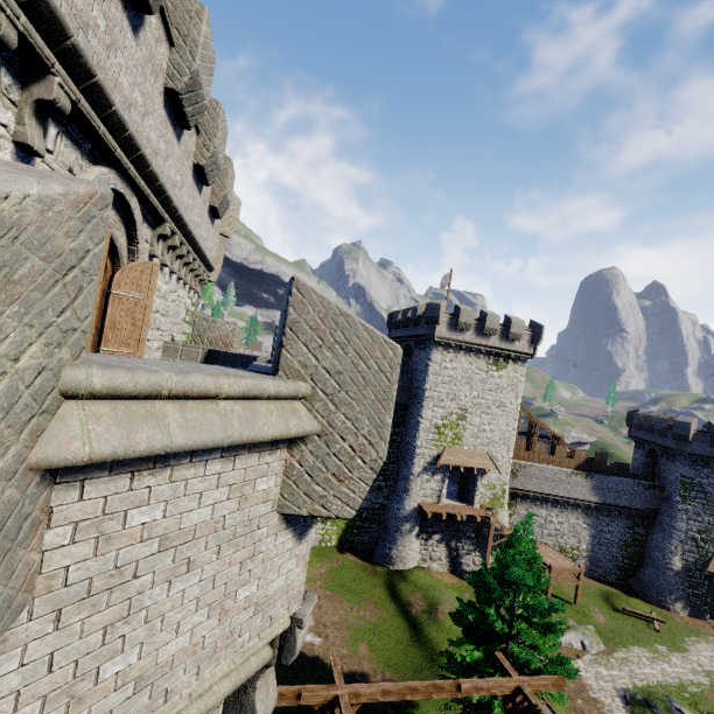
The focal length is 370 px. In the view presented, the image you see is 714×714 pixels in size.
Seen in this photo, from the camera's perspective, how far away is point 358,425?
372cm

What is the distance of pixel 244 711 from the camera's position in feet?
13.1

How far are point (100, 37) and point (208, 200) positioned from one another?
8.29m

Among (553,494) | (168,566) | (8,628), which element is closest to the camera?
(8,628)

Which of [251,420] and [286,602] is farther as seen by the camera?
[286,602]

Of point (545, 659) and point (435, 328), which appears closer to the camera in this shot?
point (545, 659)

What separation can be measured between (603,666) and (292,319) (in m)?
34.8

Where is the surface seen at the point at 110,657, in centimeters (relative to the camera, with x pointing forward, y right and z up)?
(235, -156, -190)

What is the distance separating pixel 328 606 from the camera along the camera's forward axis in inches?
1029

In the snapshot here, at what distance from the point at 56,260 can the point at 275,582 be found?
3.39 metres

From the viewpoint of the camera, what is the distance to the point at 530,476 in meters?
36.7

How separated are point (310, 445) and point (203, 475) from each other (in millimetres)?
1090

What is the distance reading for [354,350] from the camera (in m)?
3.70

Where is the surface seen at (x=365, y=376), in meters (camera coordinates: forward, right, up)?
(3.74, 0.09, -0.20)

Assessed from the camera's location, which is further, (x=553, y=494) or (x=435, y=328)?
(x=553, y=494)

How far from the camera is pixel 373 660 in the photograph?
72.3 feet

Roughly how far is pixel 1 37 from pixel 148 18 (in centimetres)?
371

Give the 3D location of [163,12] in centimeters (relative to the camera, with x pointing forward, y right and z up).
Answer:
(637, -332, 591)

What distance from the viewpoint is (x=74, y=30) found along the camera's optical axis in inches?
165

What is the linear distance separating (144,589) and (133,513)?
0.58 metres

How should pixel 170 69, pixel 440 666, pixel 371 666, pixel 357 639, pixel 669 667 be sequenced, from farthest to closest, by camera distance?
pixel 669 667
pixel 357 639
pixel 371 666
pixel 440 666
pixel 170 69

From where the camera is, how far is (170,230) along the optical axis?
9.60 meters

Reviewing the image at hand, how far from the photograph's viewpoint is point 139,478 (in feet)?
7.75
